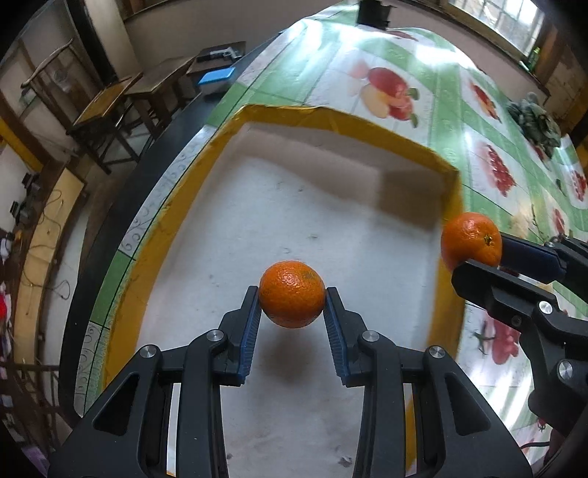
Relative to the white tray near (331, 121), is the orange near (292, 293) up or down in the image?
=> Down
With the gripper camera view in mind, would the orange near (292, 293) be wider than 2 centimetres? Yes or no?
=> Yes
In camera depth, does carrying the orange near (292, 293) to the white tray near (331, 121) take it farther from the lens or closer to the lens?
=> Farther
